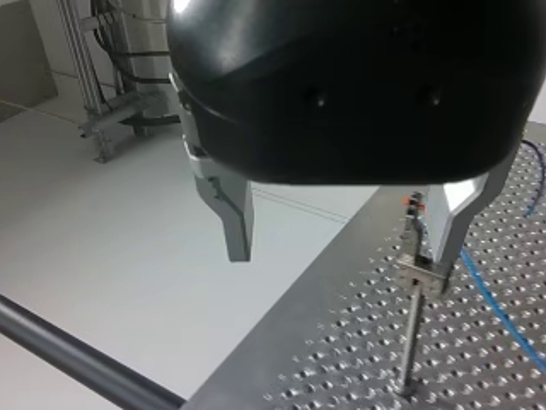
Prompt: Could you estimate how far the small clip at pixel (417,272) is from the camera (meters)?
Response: It's roughly 0.312 m from the lens.

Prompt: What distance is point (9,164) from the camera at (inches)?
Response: Estimated at 85.1 in.

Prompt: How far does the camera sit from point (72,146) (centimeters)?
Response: Roughly 227.0 cm from the viewpoint.

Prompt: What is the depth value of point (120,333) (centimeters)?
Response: 138.9 cm, roughly.

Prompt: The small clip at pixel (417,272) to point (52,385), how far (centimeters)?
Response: Just about 123.4 cm.

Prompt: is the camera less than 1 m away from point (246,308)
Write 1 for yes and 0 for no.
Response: 0

